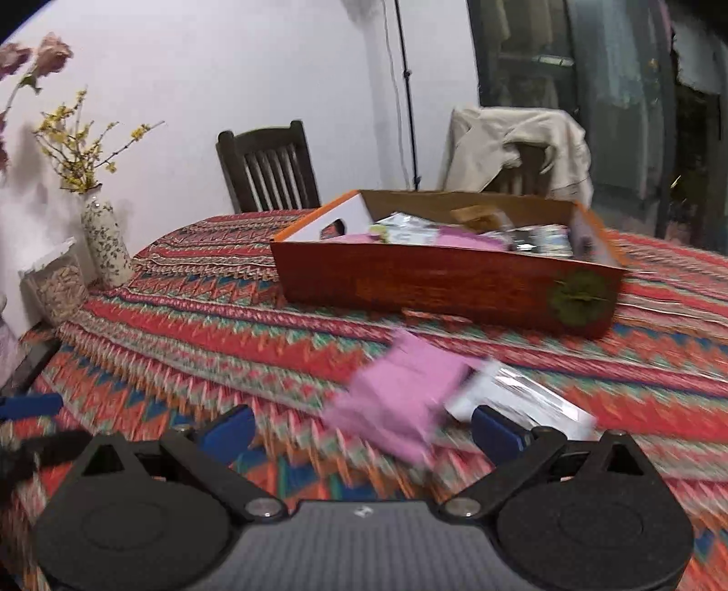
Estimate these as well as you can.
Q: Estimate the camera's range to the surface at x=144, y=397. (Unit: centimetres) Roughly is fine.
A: About 25 centimetres.
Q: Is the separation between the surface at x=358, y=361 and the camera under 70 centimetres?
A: Yes.
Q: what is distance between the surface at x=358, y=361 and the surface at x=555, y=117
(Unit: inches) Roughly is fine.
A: About 46 inches.
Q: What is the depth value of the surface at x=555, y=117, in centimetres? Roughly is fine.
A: About 86 centimetres.
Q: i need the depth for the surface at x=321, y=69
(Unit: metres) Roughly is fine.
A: About 1.14 metres.
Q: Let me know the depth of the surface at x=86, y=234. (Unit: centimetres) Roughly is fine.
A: About 43 centimetres.
